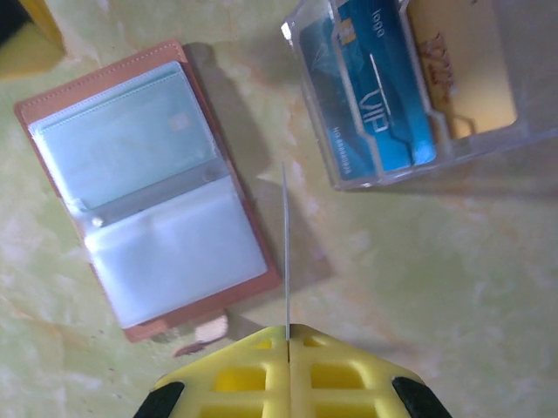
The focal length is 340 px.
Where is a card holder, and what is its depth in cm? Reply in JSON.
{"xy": [131, 150], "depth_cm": 19.3}
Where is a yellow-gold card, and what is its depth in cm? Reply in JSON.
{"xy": [459, 50], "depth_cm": 15.7}
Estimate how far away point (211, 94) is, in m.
0.203
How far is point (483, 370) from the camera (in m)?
0.232
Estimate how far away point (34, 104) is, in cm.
19.9
